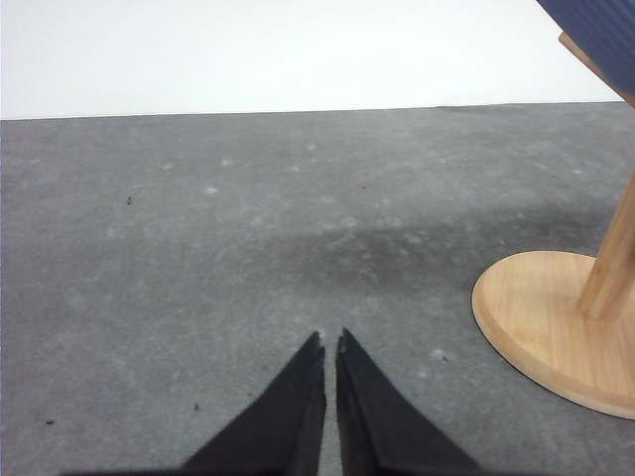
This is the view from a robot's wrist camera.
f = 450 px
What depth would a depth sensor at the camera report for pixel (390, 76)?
28.7 inches
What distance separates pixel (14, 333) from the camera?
11.3 inches
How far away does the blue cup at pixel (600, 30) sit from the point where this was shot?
8.4 inches
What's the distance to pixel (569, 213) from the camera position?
17.9 inches
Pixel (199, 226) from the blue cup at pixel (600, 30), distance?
12.8 inches
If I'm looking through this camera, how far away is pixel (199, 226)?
16.1 inches
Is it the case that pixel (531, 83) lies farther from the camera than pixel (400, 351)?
Yes
